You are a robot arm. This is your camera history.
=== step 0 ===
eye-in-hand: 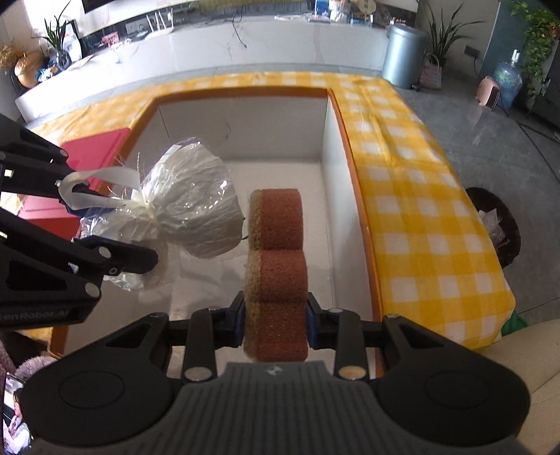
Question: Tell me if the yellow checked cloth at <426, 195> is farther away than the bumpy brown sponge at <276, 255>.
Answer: yes

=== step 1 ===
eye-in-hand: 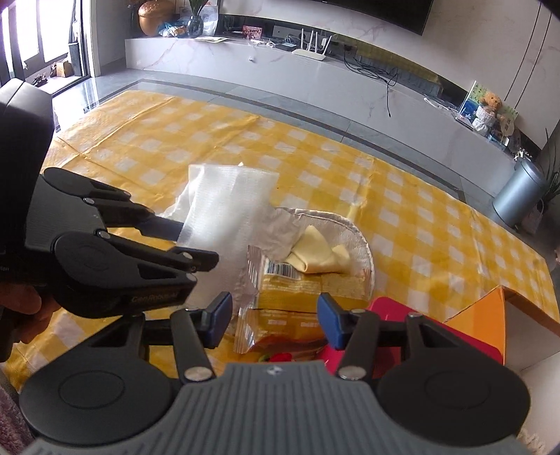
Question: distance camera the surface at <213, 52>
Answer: 144.8 cm

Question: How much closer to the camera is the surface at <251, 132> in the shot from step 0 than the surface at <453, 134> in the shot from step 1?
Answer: 90.5 cm

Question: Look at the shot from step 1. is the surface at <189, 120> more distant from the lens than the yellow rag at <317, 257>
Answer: yes

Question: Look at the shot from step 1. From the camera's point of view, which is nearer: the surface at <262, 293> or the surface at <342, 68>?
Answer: the surface at <262, 293>

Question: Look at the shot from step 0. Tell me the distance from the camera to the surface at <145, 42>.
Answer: 121.0 cm

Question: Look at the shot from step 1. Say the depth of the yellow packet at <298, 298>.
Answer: 20.5 cm

